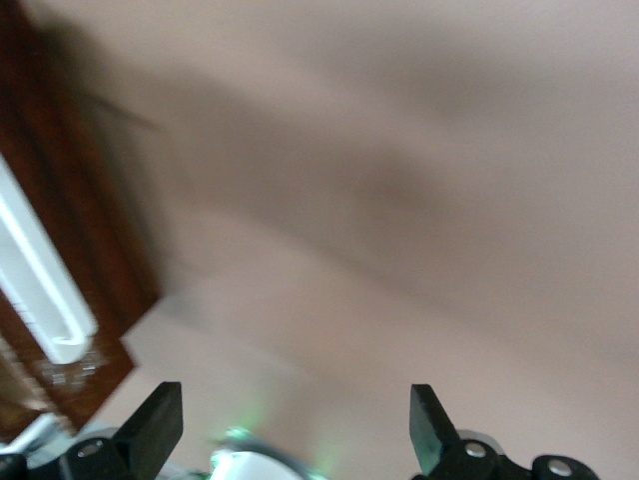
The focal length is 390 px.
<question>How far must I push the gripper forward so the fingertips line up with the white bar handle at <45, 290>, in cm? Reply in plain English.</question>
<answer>Ignoring sideways offset, the white bar handle at <45, 290> is ahead of the fingertips along the approach axis by 21.0 cm.</answer>
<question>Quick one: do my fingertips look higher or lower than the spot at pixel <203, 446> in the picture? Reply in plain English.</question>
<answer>The fingertips are higher in the picture.</answer>
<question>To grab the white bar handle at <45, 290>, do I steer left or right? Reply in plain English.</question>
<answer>Relative to my fingers, the white bar handle at <45, 290> is on my left.</answer>
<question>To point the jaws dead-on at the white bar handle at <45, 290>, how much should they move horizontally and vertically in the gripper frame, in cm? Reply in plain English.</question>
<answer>Aligning the claw with the white bar handle at <45, 290> in the gripper frame takes 25.5 cm left and 2.6 cm down.</answer>
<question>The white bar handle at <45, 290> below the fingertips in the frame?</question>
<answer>No.</answer>
